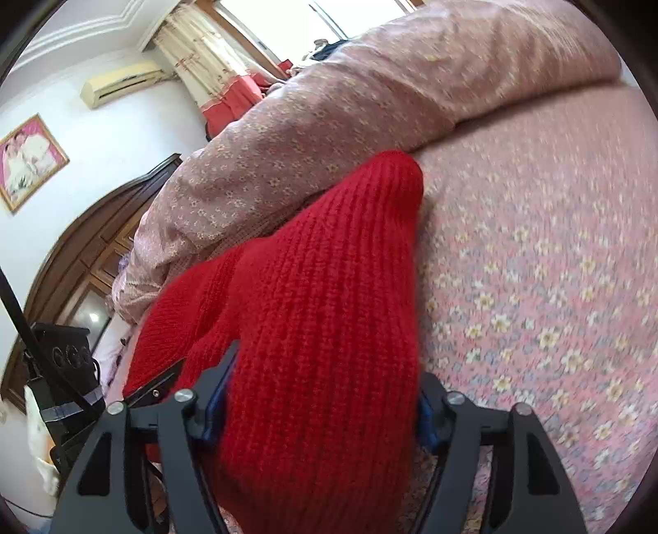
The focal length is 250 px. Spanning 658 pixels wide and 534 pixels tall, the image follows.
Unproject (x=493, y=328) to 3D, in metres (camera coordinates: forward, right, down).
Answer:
(0.103, 0.088, 0.024)

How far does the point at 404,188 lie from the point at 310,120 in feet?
0.550

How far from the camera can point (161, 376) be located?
13.7cm

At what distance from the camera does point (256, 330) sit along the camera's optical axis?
0.291 ft

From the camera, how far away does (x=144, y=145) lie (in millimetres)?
1436

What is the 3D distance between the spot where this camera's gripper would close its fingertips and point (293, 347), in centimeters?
5.2

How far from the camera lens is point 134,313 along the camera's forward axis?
55.4cm

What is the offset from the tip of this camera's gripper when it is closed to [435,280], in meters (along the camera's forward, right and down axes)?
(0.016, 0.072, -0.037)

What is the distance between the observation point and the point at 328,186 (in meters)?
0.291

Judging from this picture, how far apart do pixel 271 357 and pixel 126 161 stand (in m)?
2.066

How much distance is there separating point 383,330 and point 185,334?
146mm

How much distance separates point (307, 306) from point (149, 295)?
0.534 metres

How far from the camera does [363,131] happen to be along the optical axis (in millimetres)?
236

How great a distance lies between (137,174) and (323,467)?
2.052m

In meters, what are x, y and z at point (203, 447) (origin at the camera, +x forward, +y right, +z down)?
(0.062, -0.037, 0.054)

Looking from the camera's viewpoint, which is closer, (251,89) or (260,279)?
(260,279)

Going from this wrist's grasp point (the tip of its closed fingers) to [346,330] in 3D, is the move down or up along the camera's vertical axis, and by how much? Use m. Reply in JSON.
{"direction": "up", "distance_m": 0.020}

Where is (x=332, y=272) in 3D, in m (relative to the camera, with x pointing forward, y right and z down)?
(0.094, 0.005, -0.003)

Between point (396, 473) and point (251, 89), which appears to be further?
point (251, 89)

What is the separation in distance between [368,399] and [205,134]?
2.658m

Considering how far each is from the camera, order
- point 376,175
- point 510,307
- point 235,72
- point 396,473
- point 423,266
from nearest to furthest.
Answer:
point 396,473, point 510,307, point 376,175, point 423,266, point 235,72

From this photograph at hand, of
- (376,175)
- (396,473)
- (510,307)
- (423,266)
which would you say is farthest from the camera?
(423,266)

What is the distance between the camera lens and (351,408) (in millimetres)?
71

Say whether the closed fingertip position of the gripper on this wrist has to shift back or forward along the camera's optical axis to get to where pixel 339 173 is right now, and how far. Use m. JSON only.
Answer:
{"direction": "forward", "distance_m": 0.148}

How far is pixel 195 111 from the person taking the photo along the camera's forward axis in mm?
1897

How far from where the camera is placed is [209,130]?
6.347 feet
